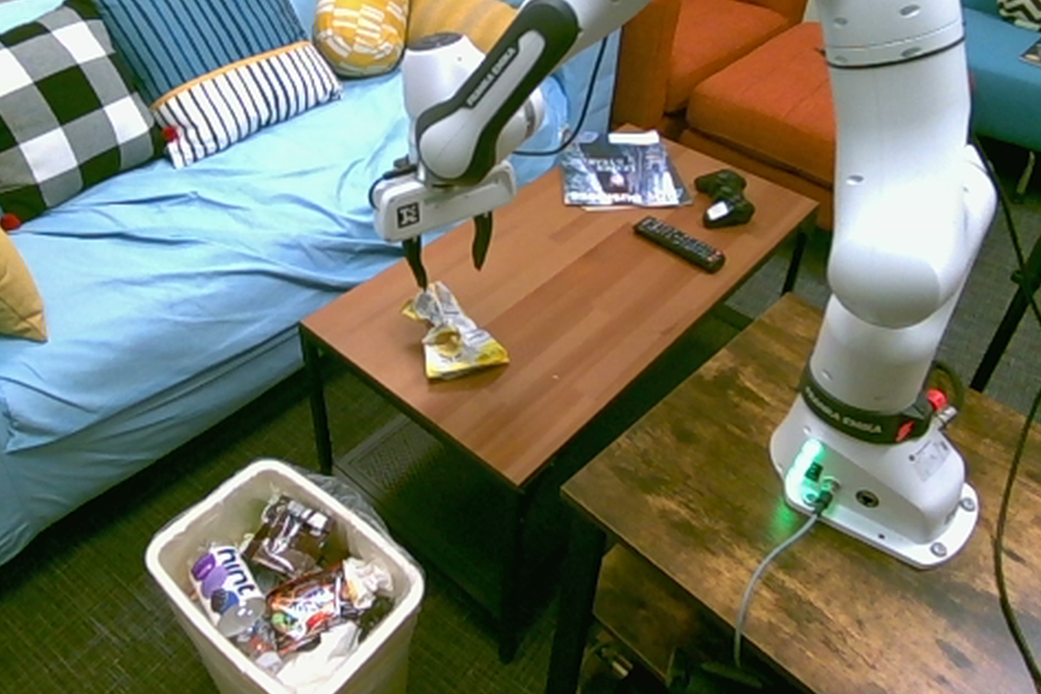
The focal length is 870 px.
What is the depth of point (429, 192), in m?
1.122
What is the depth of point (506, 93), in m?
0.894
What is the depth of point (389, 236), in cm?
112.2
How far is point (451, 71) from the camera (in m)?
1.026
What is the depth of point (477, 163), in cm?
94.5
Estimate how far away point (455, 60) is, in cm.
102.1
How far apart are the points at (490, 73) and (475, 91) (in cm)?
2.7
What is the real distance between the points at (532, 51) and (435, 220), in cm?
34.6
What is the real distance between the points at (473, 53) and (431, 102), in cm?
7.5
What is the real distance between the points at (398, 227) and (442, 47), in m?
0.242
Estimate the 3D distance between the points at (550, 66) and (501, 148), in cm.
13.3
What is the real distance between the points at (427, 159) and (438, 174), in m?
0.021
